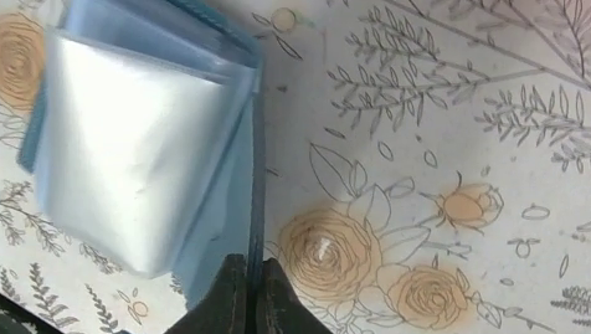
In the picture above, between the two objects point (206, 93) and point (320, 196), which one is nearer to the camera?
point (206, 93)

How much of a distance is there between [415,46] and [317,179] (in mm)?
57

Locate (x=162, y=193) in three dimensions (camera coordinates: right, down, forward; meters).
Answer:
(-0.046, 0.009, 0.180)

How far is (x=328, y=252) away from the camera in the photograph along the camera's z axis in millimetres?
208

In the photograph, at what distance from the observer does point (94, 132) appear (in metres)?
0.171

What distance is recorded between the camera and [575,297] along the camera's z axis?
0.630 ft

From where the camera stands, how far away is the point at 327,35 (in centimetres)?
18.7

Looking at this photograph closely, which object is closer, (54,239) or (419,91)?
(419,91)

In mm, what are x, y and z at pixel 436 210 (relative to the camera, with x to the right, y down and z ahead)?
(50, 16, 195)

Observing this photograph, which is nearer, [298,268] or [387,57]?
[387,57]

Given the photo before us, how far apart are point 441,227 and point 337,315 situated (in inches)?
2.18

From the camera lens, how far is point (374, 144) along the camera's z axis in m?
0.193

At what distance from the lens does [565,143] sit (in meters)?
0.180

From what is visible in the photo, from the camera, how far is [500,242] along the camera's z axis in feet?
0.632

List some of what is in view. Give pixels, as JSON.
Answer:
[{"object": "blue cover", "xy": [245, 178]}]

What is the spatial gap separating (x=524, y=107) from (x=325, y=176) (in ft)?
0.228

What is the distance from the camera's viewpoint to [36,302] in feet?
0.814

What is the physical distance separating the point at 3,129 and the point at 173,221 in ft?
0.322
